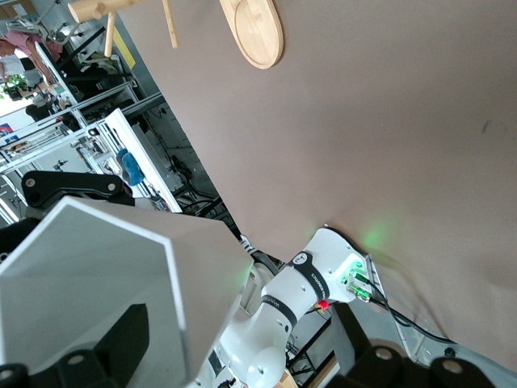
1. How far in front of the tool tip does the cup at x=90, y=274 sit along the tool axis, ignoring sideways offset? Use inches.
0.7 in
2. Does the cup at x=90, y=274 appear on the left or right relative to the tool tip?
Left
